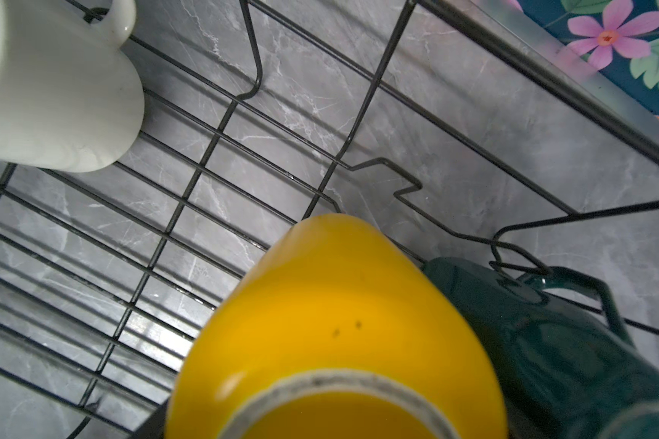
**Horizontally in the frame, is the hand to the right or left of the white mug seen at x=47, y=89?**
Right

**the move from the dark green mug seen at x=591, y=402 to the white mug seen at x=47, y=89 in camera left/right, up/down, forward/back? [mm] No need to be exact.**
Left by 203 millimetres, up by 105 millimetres, forward by 35 millimetres

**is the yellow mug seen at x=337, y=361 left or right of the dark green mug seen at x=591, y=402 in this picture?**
Left

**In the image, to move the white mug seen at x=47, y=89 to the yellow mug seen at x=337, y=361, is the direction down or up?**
Down

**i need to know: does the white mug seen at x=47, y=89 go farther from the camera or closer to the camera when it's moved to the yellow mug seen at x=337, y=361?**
Closer

